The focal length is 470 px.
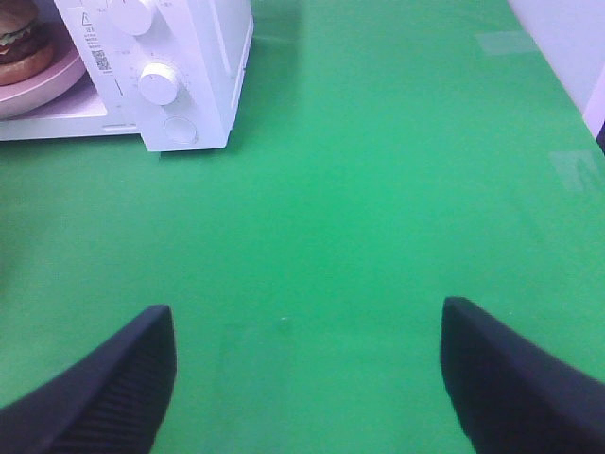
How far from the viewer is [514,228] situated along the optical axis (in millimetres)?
448

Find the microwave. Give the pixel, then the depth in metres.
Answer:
(190, 57), 0.448 metres

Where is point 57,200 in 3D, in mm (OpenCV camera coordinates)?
(-269, -11, 522)

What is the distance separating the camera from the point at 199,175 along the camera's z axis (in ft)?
1.737

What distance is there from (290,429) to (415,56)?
1.670 ft

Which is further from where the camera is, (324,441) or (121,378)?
(324,441)

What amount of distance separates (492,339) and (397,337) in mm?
305

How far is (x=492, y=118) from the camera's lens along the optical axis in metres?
0.555

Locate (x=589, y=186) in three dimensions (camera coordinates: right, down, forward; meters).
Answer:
(0.286, -0.023, 0.476)

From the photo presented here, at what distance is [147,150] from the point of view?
0.537 metres

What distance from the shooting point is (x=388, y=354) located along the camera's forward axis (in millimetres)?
375

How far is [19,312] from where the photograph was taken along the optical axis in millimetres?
428

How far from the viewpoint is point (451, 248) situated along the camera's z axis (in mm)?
438

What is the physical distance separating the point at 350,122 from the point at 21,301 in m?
0.390

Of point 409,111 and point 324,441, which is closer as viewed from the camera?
point 324,441

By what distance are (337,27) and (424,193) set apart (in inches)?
14.04

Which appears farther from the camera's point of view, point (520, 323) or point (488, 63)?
point (488, 63)

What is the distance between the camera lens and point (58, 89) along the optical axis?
0.539 metres
